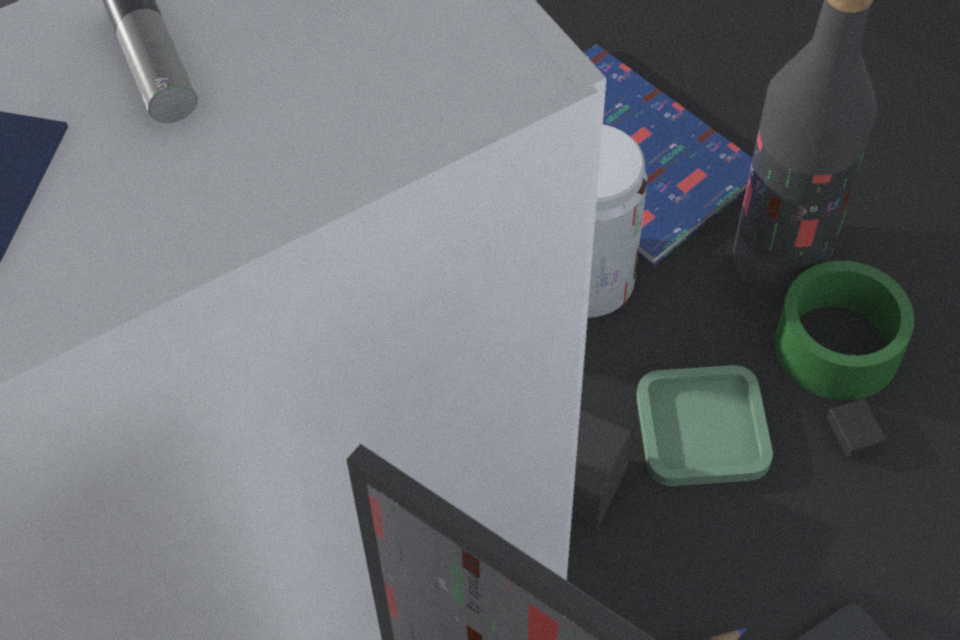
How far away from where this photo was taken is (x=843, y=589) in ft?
3.315

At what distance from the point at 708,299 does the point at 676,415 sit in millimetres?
112

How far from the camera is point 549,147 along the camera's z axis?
0.541 m

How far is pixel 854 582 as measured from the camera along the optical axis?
1.013m

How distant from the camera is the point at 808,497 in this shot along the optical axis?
1050 mm

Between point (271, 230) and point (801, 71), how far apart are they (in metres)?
0.576

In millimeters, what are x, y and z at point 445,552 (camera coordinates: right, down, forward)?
(-12, 83, 519)

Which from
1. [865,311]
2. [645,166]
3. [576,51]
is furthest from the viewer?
[645,166]

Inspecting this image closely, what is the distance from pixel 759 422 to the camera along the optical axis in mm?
1071

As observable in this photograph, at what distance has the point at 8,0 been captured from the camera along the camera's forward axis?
4.414ft

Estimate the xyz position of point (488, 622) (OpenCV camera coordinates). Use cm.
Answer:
(0.3, 11.3, 54.5)

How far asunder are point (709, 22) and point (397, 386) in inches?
31.58

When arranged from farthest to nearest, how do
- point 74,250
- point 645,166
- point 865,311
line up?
point 645,166
point 865,311
point 74,250

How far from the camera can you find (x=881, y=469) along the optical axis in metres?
1.062

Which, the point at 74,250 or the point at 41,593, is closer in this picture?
the point at 74,250

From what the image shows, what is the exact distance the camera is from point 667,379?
1095mm

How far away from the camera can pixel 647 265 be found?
1.166 m

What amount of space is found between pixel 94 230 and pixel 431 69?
0.136 meters

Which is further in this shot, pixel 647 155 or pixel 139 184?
pixel 647 155

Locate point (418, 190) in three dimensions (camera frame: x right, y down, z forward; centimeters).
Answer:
(-2.2, -4.6, 51.5)

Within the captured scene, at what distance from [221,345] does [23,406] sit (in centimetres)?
7.2

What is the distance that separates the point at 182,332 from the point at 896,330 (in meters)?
0.721

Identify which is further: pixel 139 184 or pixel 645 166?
pixel 645 166
